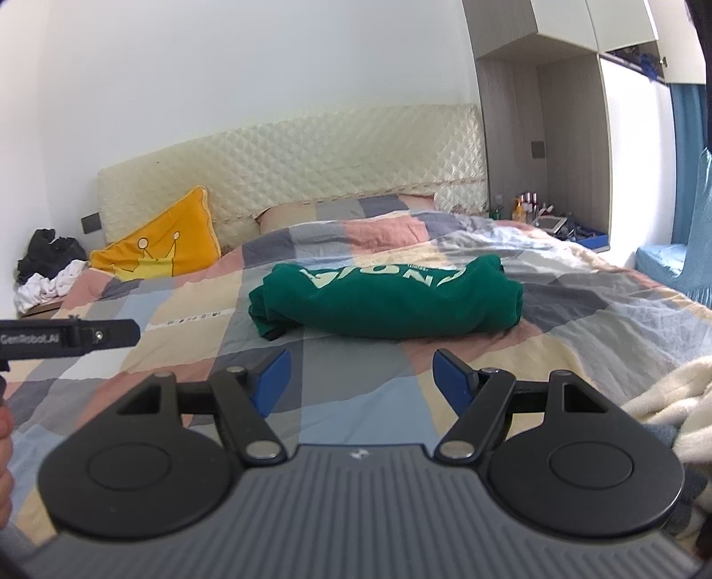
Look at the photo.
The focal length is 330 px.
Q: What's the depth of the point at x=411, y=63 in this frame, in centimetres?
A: 127.3 cm
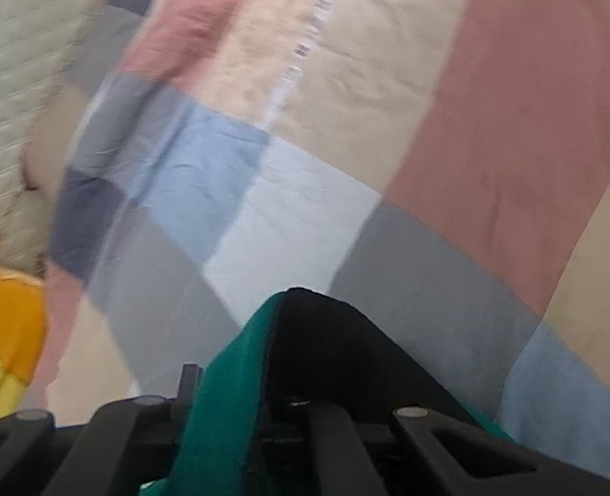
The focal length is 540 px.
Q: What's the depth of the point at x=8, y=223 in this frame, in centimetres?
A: 102.0 cm
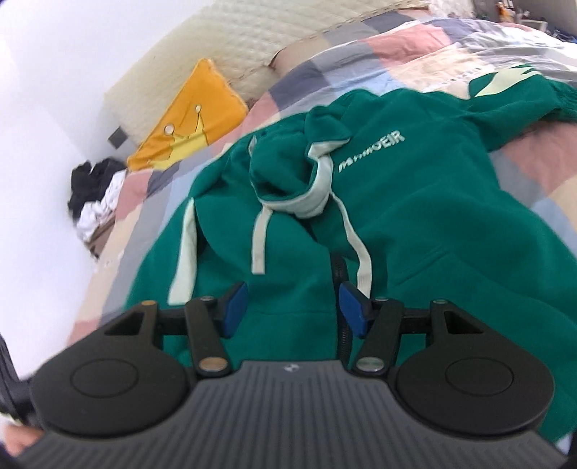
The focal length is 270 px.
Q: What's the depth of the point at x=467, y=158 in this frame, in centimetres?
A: 25.2 cm
